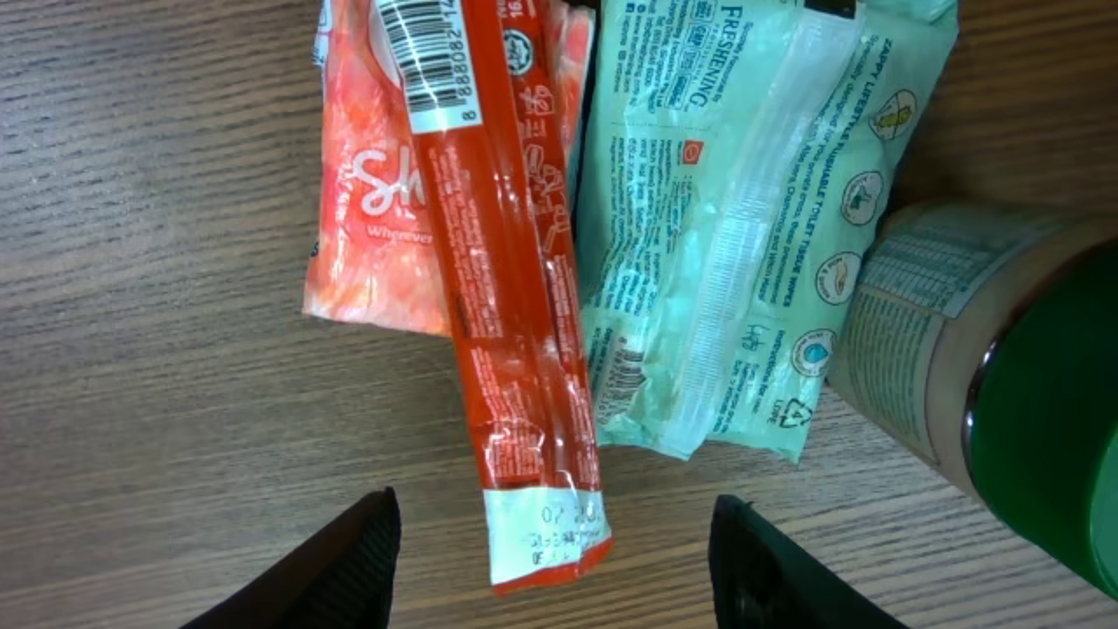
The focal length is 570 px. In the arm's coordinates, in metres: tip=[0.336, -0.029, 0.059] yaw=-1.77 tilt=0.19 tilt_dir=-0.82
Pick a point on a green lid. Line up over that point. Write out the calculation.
Green lid: at (1045, 411)
Going straight down, the gripper lands at: (541, 455)
Offset right in the picture ≈ 0.080 m
Offset up in the picture ≈ 0.020 m
Picture right, in the arm's axes = (cos(yaw), sin(yaw)) = (cos(-1.77), sin(-1.77)) = (-0.198, -0.980)
Picture up, in the arm's axes = (-sin(yaw), cos(yaw)) = (0.980, -0.198)
Move = offset right * picture right + offset up * picture up = 0.080 * (-0.198, -0.980) + 0.020 * (0.980, -0.198) = (0.004, -0.082) m
Goal = tip + move = (0.336, -0.029) + (0.004, -0.082) = (0.340, -0.111) m
Length of the move = sqrt(0.004^2 + (-0.082)^2) = 0.082 m
Lined up to begin with (within 0.02 m)? 0.082 >= 0.02, so no
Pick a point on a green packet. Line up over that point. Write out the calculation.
Green packet: at (762, 95)
Going straight down, the gripper lands at: (541, 455)
Offset right in the picture ≈ 0.049 m
Offset up in the picture ≈ 0.072 m
Picture right, in the arm's axes = (cos(yaw), sin(yaw)) = (cos(-1.77), sin(-1.77)) = (-0.198, -0.980)
Picture up, in the arm's axes = (-sin(yaw), cos(yaw)) = (0.980, -0.198)
Move = offset right * picture right + offset up * picture up = 0.049 * (-0.198, -0.980) + 0.072 * (0.980, -0.198) = (0.061, -0.062) m
Goal = tip + move = (0.336, -0.029) + (0.061, -0.062) = (0.397, -0.091) m
Length of the move = sqrt(0.061^2 + (-0.062)^2) = 0.087 m
Lined up to begin with (within 0.02 m)? 0.087 >= 0.02, so no
